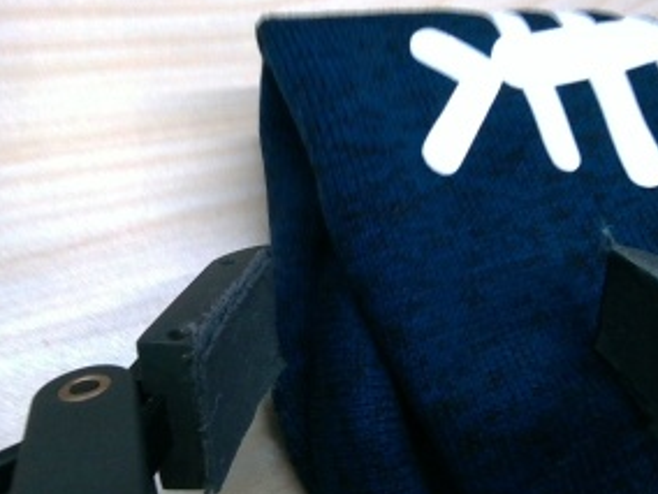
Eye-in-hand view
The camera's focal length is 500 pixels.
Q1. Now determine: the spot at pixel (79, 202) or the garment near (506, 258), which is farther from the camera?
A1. The spot at pixel (79, 202).

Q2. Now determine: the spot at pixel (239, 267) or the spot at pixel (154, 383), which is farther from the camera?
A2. The spot at pixel (239, 267).

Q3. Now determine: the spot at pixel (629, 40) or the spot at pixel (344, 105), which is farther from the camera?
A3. The spot at pixel (629, 40).

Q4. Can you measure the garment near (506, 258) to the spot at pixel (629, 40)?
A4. About 8.6 cm.

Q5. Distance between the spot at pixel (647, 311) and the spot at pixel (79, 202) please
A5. About 12.9 cm.

